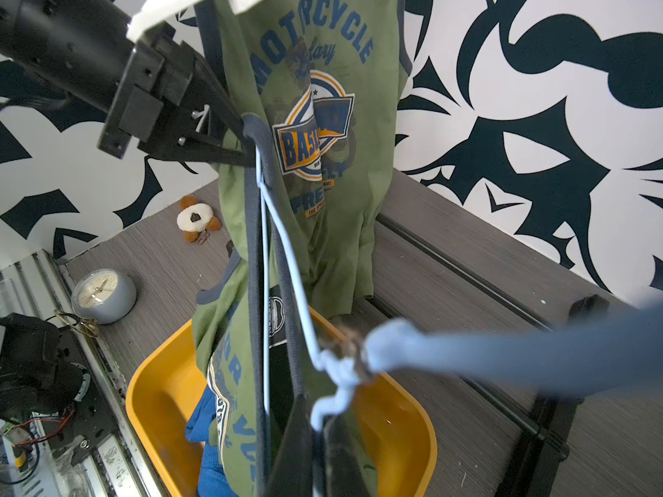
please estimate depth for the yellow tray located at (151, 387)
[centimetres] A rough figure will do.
approx. 38 centimetres
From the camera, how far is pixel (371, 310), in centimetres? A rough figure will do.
approx. 50 centimetres
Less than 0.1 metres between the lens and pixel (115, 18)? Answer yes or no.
no
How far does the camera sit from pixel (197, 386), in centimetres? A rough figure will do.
approx. 42 centimetres
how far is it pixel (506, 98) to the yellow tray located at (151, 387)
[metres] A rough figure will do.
approx. 0.73 metres
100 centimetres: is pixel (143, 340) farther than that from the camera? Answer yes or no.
no
